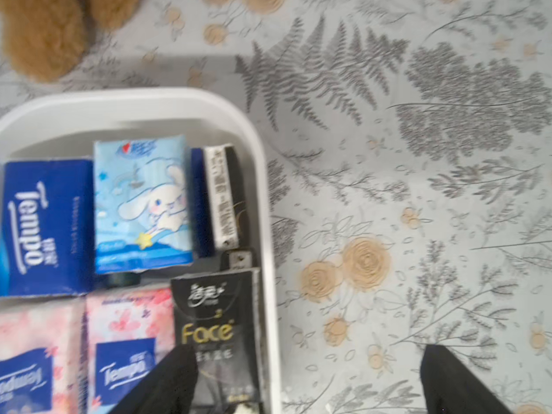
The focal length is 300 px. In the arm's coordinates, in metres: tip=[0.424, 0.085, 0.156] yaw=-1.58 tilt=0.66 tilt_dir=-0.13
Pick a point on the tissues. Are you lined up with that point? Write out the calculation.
Tissues: pixel (44, 226)
Where the gripper would land if it went straight down: (294, 298)
Offset right in the image ≈ -0.141 m
Offset up in the image ≈ 0.044 m
Image right, in the arm's axes = (cos(yaw), sin(yaw)) = (cos(-1.58), sin(-1.58)) = (-0.009, -1.000)
Image up, in the arm's axes = (-sin(yaw), cos(yaw)) = (1.000, -0.009)
Move = offset right × image right + offset up × image up = -0.141 × (-0.009, -1.000) + 0.044 × (1.000, -0.009) = (0.045, 0.141) m
Target = tip + move = (0.424, 0.085) + (0.045, 0.141) = (0.469, 0.226) m
Length of the move = √(0.045² + 0.141²) = 0.148 m
Lined up (within 0.02 m)? 0.148 ≥ 0.02, so no
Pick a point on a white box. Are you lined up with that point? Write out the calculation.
White box: pixel (120, 103)
Where the gripper would land if it went straight down: (294, 298)
Offset right in the image ≈ -0.108 m
Offset up in the image ≈ 0.112 m
Image right, in the arm's axes = (cos(yaw), sin(yaw)) = (cos(-1.58), sin(-1.58)) = (-0.009, -1.000)
Image up, in the arm's axes = (-sin(yaw), cos(yaw)) = (1.000, -0.009)
Move = offset right × image right + offset up × image up = -0.108 × (-0.009, -1.000) + 0.112 × (1.000, -0.009) = (0.113, 0.107) m
Target = tip + move = (0.424, 0.085) + (0.113, 0.107) = (0.537, 0.192) m
Length of the move = √(0.113² + 0.107²) = 0.156 m
Lined up (within 0.02 m)? 0.156 ≥ 0.02, so no
